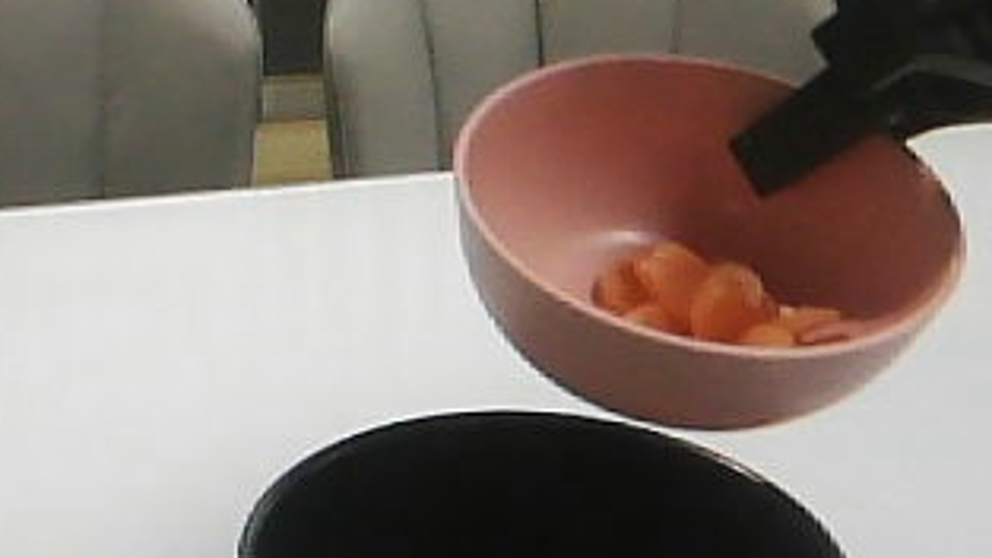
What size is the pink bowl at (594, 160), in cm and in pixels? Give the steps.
Physical size: about 12.6 cm
Edges: (464, 242), (961, 242)
Apparent size = 961 - 464 = 497 px
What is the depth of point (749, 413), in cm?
38.7
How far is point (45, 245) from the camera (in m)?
0.89
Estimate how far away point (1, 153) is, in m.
1.40
